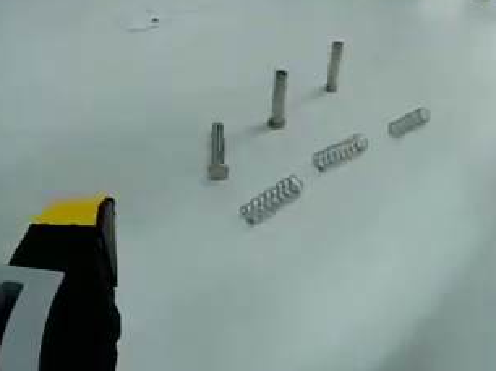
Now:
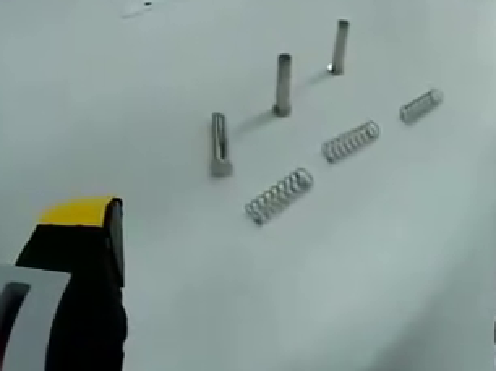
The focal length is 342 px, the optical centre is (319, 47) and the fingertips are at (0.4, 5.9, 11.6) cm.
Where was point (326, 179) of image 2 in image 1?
[316, 186]
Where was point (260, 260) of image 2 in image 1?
[254, 261]
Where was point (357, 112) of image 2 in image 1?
[347, 126]
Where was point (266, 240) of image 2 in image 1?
[260, 242]
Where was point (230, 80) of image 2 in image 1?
[229, 91]
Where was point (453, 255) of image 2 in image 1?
[447, 267]
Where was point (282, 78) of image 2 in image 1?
[278, 92]
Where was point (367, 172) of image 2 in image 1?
[356, 181]
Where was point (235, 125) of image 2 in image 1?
[232, 134]
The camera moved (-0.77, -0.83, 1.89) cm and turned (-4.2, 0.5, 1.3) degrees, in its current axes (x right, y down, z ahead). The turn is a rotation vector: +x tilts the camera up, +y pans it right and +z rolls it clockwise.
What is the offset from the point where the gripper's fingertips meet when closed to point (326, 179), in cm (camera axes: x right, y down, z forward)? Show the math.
Match in image 1: (316, 186)
Lens distortion: too large to triangulate
Depth by eye ≈ 24.5 cm
Right of the camera ≈ 0.5 cm
Down from the camera ≈ 10.0 cm
From the fingertips = (right, down, depth) - fingertips = (0.5, 10.0, 24.5) - (0.4, 5.9, 11.6) = (0.1, 4.1, 12.9) cm
If I closed now, would that point be between the fingertips? no
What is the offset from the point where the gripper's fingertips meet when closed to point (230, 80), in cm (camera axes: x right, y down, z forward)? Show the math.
Match in image 1: (229, 91)
Lens distortion: too large to triangulate
Depth by eye ≈ 33.2 cm
Right of the camera ≈ -8.8 cm
Down from the camera ≈ 3.3 cm
From the fingertips = (right, down, depth) - fingertips = (-8.8, 3.3, 33.2) - (0.4, 5.9, 11.6) = (-9.2, -2.6, 21.6) cm
If I closed now, would that point be between the fingertips? no
